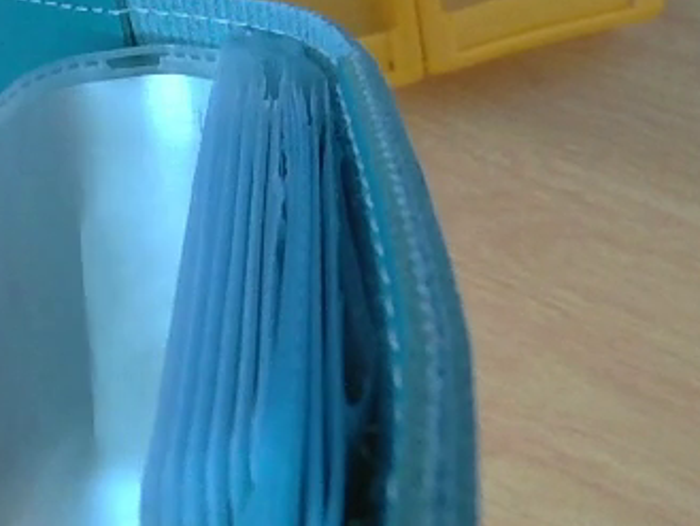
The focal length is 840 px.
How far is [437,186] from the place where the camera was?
448mm

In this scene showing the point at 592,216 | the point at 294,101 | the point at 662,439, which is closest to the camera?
the point at 294,101

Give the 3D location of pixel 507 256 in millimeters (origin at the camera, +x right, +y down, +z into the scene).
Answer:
(80, -3, 438)

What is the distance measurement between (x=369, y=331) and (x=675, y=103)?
0.423 metres

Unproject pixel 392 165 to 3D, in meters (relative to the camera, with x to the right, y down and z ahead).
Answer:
(0.004, -0.009, 0.083)

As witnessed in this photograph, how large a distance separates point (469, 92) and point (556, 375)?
15.6 cm

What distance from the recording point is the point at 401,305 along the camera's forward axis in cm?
7.4

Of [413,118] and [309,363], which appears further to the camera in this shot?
[413,118]

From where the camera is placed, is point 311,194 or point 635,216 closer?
point 311,194

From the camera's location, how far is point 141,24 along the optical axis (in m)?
0.115

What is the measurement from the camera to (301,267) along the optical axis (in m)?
0.071

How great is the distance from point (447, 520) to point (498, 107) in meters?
0.412

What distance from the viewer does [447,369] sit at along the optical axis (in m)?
0.071

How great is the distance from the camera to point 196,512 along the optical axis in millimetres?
59

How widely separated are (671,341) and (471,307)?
0.321ft

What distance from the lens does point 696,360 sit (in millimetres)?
422

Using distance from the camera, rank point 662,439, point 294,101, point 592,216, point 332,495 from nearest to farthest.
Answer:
point 332,495, point 294,101, point 662,439, point 592,216

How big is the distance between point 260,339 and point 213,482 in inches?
0.50

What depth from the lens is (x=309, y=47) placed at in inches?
3.84

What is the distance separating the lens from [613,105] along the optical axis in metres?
0.454

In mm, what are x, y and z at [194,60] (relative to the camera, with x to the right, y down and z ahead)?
(-21, -27, 114)

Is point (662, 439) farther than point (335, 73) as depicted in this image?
Yes
